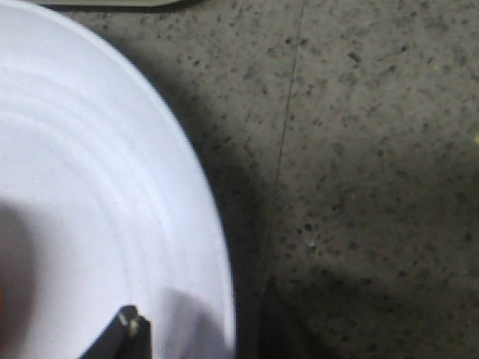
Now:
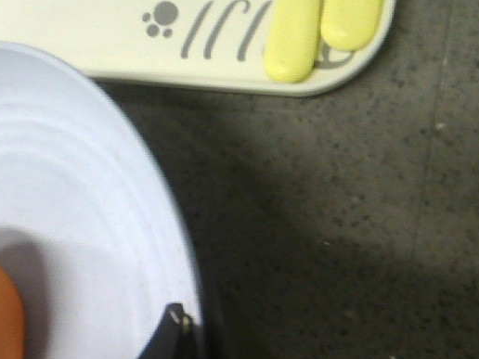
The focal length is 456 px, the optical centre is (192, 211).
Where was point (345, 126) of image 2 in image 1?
[207, 40]
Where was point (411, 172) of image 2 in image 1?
[277, 85]
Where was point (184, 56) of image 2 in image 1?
out of view
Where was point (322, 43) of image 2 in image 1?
out of view
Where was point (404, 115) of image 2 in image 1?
[268, 25]
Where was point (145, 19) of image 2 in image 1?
out of view
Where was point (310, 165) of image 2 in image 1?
[169, 85]
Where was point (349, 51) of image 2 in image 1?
out of view
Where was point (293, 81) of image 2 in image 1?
out of view
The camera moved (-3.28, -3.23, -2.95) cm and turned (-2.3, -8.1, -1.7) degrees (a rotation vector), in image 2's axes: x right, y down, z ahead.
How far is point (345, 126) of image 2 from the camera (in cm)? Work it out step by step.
Same point in image 1: (207, 40)
Lens distortion: small
Without the rotation = (207, 40) rotated by (2.3, 8.1, 1.7) degrees = (279, 17)
Parallax in y = 17 - 126 = -109 px
Pixels from centre = 17 - 211 = -194 px
Depth = (focal length * move down - pixels from centre * move ahead) / parallax = (456 * (-3.23) - (-194) * (-2.95)) / (-109) = (-1472.88 - 572.3) / (-109) = -2045.18 / (-109) = 18.8 cm
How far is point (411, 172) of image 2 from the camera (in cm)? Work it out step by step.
Same point in image 1: (277, 85)
Lens distortion: small
Without the rotation = (277, 85) rotated by (2.3, 8.1, 1.7) degrees = (352, 63)
Parallax in y = 63 - 172 = -109 px
Pixels from centre = 63 - 211 = -148 px
Depth = (focal length * move down - pixels from centre * move ahead) / parallax = (456 * (-3.23) - (-148) * (-2.95)) / (-109) = (-1472.88 - 436.6) / (-109) = -1909.48 / (-109) = 17.5 cm
